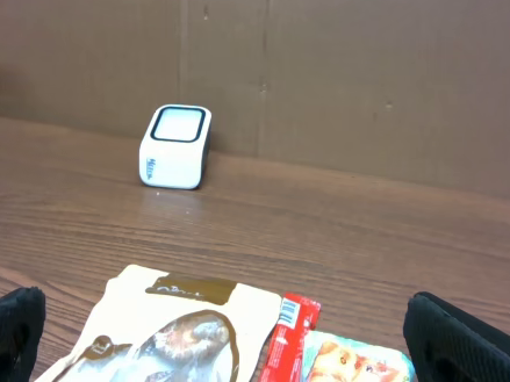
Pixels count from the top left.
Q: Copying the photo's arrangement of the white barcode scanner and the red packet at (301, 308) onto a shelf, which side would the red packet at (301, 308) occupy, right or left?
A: Right
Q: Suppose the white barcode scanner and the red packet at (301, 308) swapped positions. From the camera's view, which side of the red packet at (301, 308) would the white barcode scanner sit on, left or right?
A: Right
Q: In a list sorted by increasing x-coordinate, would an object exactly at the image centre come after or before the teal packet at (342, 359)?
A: Before
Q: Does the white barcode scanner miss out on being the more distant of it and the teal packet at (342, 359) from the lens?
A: No
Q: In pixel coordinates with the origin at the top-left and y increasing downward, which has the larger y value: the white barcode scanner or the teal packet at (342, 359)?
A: The teal packet
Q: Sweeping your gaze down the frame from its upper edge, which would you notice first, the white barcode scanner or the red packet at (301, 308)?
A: The white barcode scanner
